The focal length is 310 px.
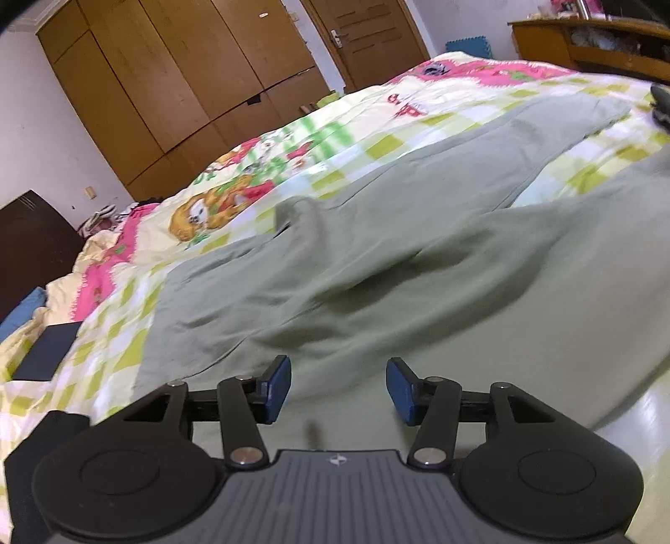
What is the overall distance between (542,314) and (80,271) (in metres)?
1.128

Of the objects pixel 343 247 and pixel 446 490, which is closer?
pixel 446 490

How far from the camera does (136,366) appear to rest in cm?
31.0

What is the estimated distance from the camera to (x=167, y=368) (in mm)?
282

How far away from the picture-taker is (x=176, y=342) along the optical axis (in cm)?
28.2

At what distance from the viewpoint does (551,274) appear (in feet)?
0.599

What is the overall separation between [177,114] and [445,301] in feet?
7.295

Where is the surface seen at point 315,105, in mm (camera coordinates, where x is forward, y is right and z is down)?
(1828, -135, -1237)

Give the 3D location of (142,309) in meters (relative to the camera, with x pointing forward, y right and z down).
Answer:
(0.419, -0.306, 0.034)

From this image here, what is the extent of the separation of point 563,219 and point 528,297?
9.4 centimetres

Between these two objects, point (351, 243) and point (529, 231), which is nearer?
point (529, 231)

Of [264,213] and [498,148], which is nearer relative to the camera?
[498,148]

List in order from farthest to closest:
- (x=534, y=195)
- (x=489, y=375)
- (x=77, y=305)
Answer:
(x=77, y=305) > (x=534, y=195) > (x=489, y=375)

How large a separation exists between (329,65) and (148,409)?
281.1 cm

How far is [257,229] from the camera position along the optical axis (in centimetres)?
45.8

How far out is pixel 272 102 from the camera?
71.14 inches

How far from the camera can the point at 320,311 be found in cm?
24.2

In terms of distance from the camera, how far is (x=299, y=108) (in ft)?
6.168

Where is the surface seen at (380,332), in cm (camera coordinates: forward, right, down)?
(20.9, 3.0, 3.0)

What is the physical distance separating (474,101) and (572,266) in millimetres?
459

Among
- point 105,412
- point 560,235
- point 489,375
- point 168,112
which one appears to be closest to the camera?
point 489,375

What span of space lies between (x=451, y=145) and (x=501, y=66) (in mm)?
685

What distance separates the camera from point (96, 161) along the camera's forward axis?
1552 mm
